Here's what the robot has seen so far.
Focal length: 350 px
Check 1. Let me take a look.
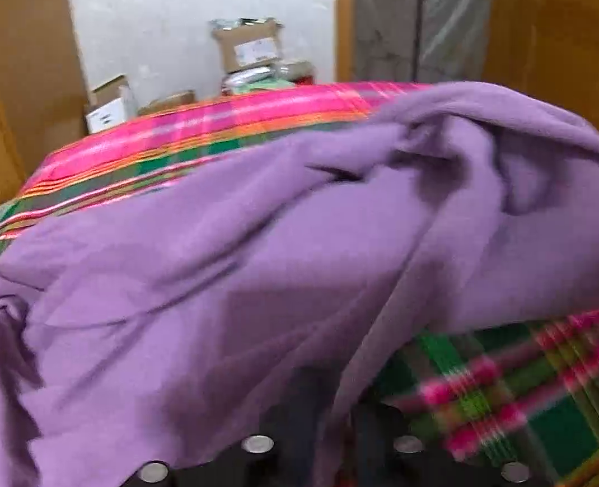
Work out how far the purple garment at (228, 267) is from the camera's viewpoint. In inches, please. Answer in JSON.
{"answer_in": 7.0}

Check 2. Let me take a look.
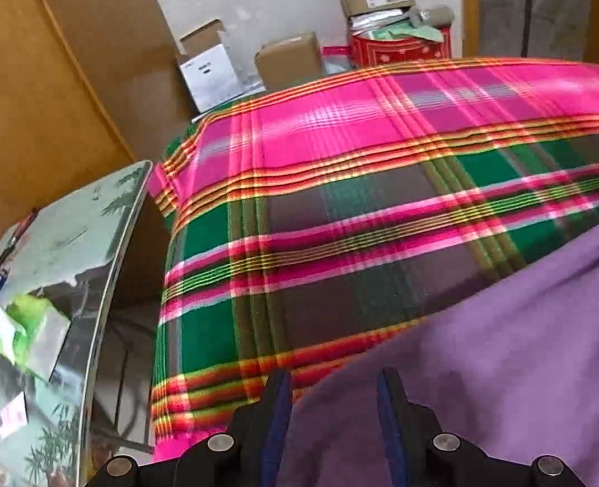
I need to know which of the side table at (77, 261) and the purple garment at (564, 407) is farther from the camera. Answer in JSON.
{"answer": "side table"}

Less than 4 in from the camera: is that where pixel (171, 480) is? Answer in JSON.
{"answer": true}

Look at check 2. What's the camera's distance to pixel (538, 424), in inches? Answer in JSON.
{"answer_in": 4.2}

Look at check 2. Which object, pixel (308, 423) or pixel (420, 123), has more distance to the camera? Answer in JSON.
{"answer": "pixel (420, 123)"}

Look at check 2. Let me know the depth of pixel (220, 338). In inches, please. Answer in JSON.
{"answer_in": 7.0}

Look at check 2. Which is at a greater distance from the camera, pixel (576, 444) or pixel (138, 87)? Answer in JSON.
{"answer": "pixel (138, 87)"}

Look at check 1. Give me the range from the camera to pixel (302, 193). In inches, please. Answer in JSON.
{"answer_in": 7.2}

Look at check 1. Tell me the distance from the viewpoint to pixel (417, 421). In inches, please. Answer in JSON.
{"answer_in": 5.0}

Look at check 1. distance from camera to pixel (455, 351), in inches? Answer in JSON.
{"answer_in": 6.0}

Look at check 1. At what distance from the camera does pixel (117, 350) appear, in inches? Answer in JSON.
{"answer_in": 6.1}

